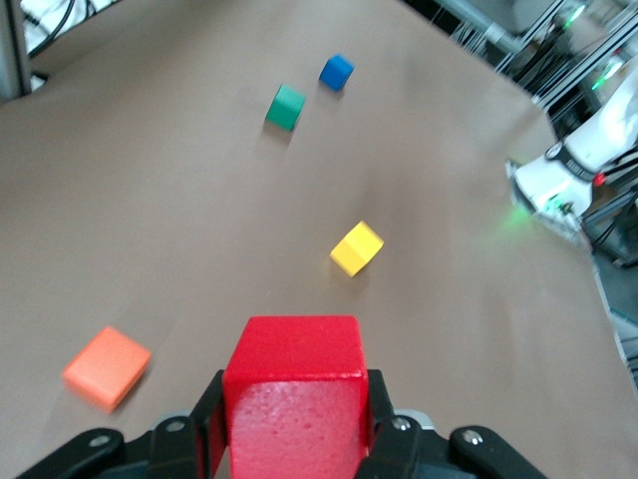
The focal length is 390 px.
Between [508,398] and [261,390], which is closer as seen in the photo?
[261,390]

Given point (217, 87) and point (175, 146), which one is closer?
point (175, 146)

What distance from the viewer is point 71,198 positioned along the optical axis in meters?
0.456

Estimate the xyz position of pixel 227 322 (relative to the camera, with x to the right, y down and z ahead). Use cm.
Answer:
(-11.3, 9.5, 46.4)

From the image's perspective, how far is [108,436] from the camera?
10.8 cm

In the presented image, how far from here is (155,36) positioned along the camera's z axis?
0.679 metres

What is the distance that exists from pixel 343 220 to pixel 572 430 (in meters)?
0.516

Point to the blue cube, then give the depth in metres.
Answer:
[337, 71], 0.811 metres

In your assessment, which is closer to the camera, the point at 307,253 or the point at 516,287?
the point at 307,253

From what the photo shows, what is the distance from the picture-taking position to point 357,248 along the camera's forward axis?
571mm

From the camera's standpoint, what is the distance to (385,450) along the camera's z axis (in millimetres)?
100

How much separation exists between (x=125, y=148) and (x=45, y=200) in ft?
0.421

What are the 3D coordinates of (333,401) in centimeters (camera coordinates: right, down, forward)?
(0.4, 5.4, 13.1)

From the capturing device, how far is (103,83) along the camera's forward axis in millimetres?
569

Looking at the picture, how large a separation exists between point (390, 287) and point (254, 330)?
0.477 meters

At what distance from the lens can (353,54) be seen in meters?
1.011

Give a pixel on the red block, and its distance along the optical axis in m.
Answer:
(293,384), 0.130 m

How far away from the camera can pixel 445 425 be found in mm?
526

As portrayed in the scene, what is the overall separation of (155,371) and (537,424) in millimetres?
576
